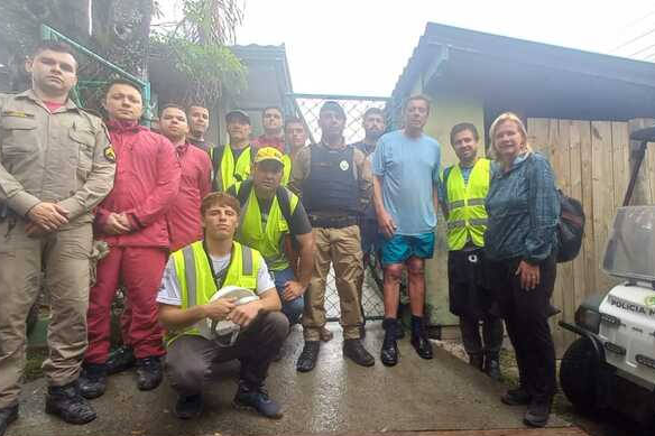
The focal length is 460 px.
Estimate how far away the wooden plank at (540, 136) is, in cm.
473.8
